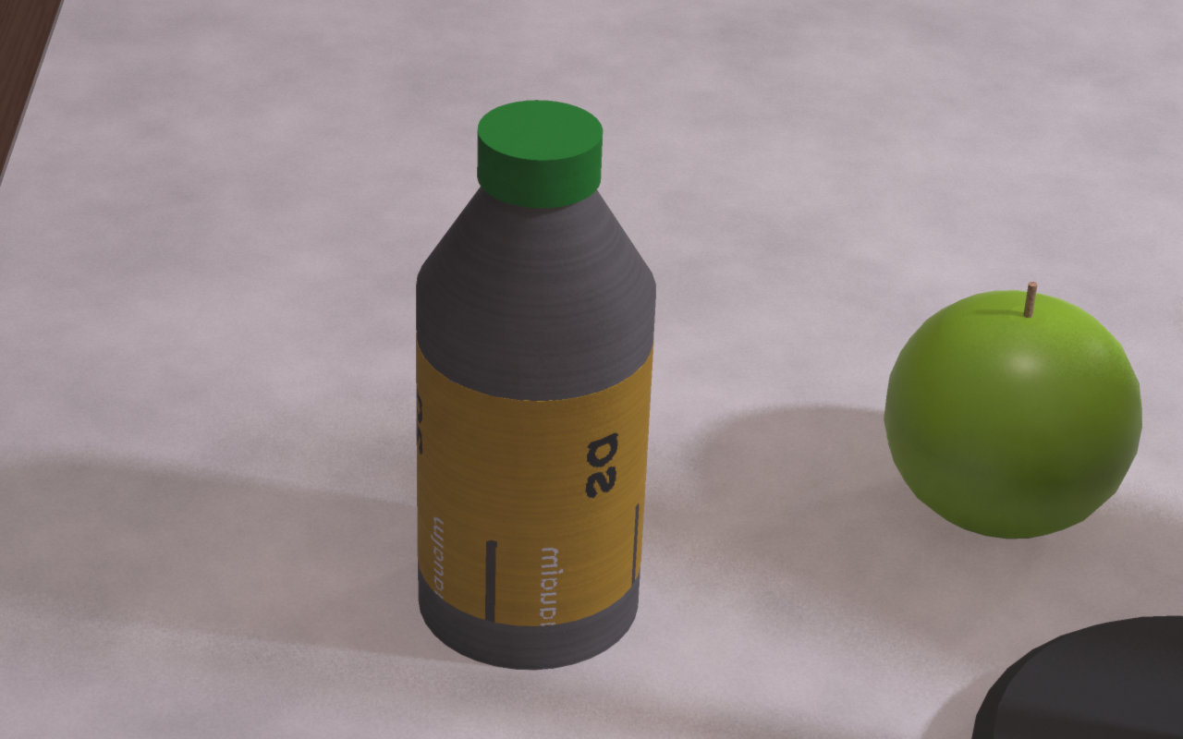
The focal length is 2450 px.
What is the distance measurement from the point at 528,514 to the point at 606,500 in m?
0.021

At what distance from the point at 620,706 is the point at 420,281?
4.80 inches

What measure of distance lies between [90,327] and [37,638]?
150mm

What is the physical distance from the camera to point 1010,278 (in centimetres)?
81.0

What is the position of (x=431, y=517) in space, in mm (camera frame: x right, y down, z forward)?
(-41, 38, 630)

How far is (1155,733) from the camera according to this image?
0.601 meters

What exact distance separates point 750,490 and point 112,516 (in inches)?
7.16

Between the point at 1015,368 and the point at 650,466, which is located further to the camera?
the point at 650,466

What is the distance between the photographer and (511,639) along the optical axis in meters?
0.634

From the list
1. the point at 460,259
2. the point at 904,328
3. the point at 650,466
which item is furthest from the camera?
the point at 904,328

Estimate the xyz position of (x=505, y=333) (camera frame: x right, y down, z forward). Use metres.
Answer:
(-0.021, -0.009, 0.584)

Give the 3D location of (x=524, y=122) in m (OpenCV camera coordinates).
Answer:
(-0.016, -0.059, 0.587)

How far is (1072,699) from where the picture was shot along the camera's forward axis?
24.03 inches

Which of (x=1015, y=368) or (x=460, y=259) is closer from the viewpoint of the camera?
(x=460, y=259)

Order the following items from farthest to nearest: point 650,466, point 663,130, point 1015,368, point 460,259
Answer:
point 663,130 > point 650,466 > point 1015,368 > point 460,259

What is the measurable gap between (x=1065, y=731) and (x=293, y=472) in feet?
0.776

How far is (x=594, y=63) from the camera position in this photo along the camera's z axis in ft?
3.049

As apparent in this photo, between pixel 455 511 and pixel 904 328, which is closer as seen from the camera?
pixel 455 511

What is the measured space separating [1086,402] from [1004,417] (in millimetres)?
23

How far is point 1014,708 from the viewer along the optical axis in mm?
607

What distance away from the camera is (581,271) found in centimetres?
58.5

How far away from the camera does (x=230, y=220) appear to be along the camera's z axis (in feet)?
2.704

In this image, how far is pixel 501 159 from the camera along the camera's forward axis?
22.63 inches
